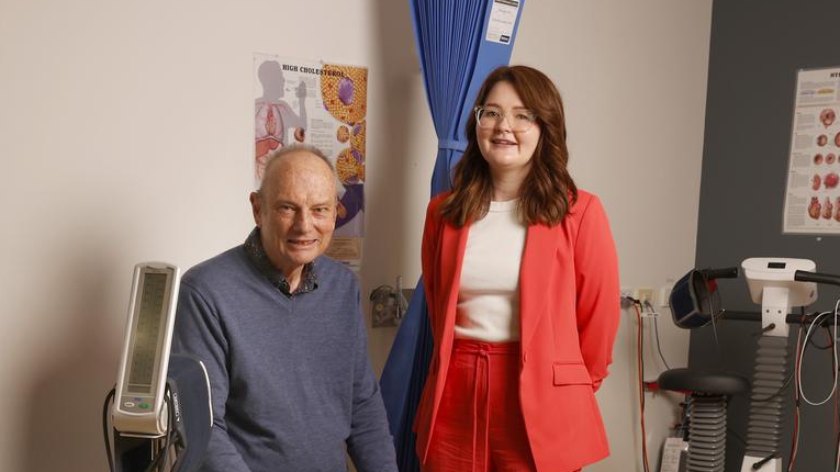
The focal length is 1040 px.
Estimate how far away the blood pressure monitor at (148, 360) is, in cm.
163.6
